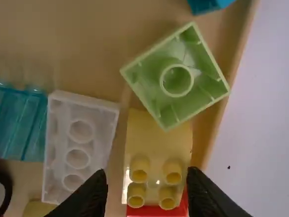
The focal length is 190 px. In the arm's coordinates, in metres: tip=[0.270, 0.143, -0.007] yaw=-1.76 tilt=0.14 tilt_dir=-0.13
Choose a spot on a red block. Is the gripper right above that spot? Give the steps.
Red block: at (158, 216)
Going straight down, the gripper lands at: (148, 178)
Gap right in the picture: about 0.005 m
Gap up in the picture: about -0.020 m
Picture right, in the arm's axes = (cos(yaw), sin(yaw)) = (cos(-1.76), sin(-1.76)) = (-0.188, -0.982)
Picture up, in the arm's axes = (-sin(yaw), cos(yaw)) = (0.982, -0.188)
Move = gap right * picture right + gap up * picture up = 0.005 * (-0.188, -0.982) + (-0.020) * (0.982, -0.188) = (-0.021, -0.001) m
Target = tip + move = (0.270, 0.143) + (-0.021, -0.001) = (0.249, 0.142) m
Length of the move = sqrt((-0.021)^2 + (-0.001)^2) = 0.021 m
Lined up (within 0.02 m)? 0.021 >= 0.02, so no
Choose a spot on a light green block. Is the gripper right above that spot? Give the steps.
Light green block: at (202, 67)
Going straight down, the gripper lands at: (148, 178)
Gap right in the picture: about 0.022 m
Gap up in the picture: about 0.053 m
Picture right, in the arm's axes = (cos(yaw), sin(yaw)) = (cos(-1.76), sin(-1.76)) = (-0.188, -0.982)
Picture up, in the arm's axes = (-sin(yaw), cos(yaw)) = (0.982, -0.188)
Move = gap right * picture right + gap up * picture up = 0.022 * (-0.188, -0.982) + 0.053 * (0.982, -0.188) = (0.048, -0.032) m
Target = tip + move = (0.270, 0.143) + (0.048, -0.032) = (0.318, 0.111) m
Length of the move = sqrt(0.048^2 + (-0.032)^2) = 0.058 m
Lined up (within 0.02 m)? 0.058 >= 0.02, so no
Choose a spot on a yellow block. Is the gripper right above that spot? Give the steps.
Yellow block: at (158, 136)
Going straight down, the gripper lands at: (148, 178)
Gap right in the picture: about 0.005 m
Gap up in the picture: about 0.022 m
Picture right, in the arm's axes = (cos(yaw), sin(yaw)) = (cos(-1.76), sin(-1.76)) = (-0.188, -0.982)
Picture up, in the arm's axes = (-sin(yaw), cos(yaw)) = (0.982, -0.188)
Move = gap right * picture right + gap up * picture up = 0.005 * (-0.188, -0.982) + 0.022 * (0.982, -0.188) = (0.021, -0.009) m
Target = tip + move = (0.270, 0.143) + (0.021, -0.009) = (0.291, 0.134) m
Length of the move = sqrt(0.021^2 + (-0.009)^2) = 0.023 m
Lined up (within 0.02 m)? 0.023 >= 0.02, so no
